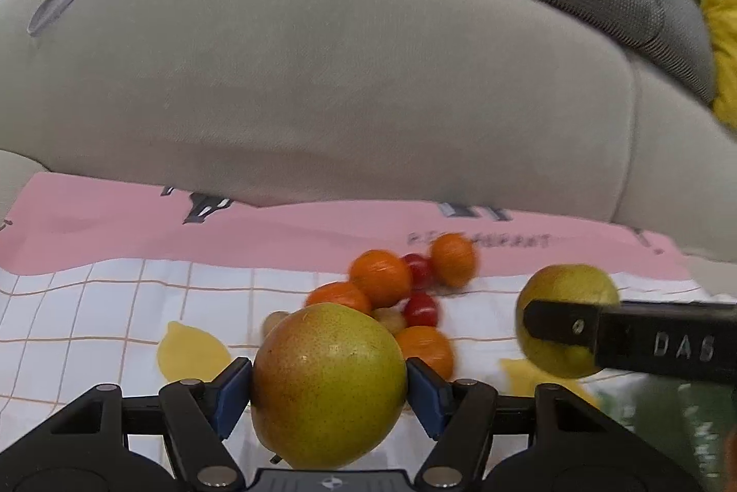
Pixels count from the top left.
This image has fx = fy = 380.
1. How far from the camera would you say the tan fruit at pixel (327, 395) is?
Roughly 118 mm.
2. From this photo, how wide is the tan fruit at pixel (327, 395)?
Roughly 54 mm.
